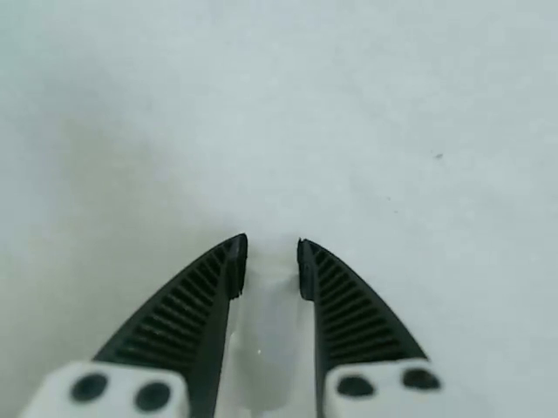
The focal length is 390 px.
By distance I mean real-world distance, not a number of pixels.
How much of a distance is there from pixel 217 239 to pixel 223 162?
30 mm

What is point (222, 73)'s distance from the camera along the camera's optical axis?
139 mm

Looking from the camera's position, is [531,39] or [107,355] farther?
[531,39]

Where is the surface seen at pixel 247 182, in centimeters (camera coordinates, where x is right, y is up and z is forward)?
(-1.5, 1.0, 14.6)

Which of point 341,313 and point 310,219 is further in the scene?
point 310,219

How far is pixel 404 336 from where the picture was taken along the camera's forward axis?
9.3cm

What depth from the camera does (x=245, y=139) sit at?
5.65 inches

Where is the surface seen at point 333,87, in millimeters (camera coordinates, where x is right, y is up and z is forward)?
(16, 43, 137)

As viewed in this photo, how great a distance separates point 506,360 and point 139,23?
183 mm

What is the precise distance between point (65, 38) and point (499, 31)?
0.149m

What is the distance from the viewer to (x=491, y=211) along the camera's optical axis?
0.140 meters

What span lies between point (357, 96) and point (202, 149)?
5.9cm

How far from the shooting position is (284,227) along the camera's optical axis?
5.84 inches

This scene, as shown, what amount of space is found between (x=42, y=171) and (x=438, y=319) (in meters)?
0.162

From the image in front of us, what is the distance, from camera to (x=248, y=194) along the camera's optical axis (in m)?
0.147

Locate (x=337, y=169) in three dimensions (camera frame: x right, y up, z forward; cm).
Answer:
(1.9, 1.5, 14.3)

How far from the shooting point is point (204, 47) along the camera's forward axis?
0.138m

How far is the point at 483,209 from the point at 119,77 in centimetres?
13.9

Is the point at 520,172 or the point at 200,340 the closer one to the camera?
the point at 200,340

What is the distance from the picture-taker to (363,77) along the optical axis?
0.136m

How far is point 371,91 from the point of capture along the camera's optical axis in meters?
0.136
